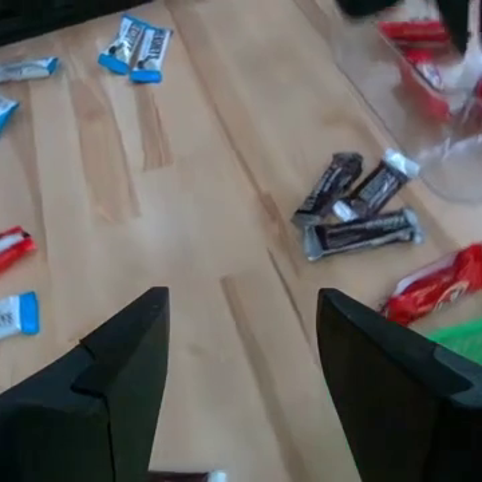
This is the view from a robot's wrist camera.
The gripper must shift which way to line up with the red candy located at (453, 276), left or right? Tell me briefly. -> Right, no doubt.
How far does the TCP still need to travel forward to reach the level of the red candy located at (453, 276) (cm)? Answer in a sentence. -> That'd be 17.0 cm.
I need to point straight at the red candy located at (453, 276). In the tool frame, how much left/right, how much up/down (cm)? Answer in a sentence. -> It's 15.0 cm right and 7.1 cm down in the gripper's frame.
